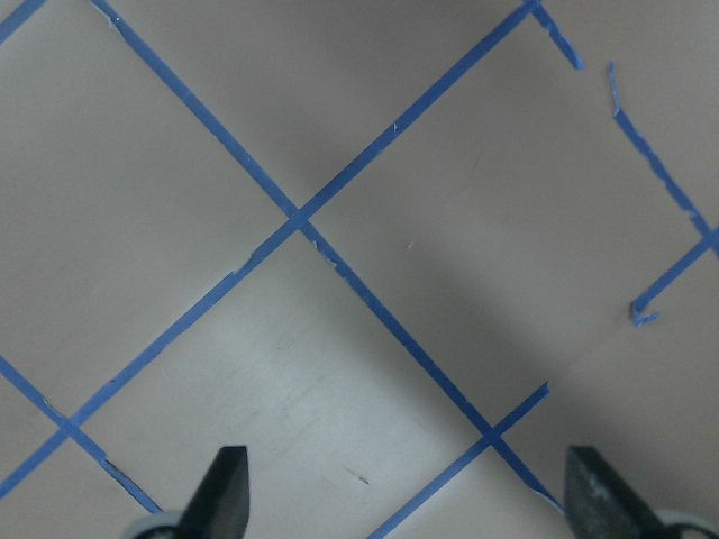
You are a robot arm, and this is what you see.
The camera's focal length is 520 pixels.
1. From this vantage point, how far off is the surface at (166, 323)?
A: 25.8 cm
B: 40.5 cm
B
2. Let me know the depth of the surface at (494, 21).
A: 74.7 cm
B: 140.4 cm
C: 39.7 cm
C
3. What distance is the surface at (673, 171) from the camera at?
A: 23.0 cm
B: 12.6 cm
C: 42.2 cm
C
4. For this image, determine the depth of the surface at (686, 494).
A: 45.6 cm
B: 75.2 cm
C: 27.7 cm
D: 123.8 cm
A
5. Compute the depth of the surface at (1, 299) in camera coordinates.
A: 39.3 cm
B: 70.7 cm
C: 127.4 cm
A
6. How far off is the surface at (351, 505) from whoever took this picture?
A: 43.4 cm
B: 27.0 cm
A
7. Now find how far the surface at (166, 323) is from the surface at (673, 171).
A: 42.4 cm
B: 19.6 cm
A
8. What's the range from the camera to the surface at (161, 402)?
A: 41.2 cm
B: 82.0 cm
A
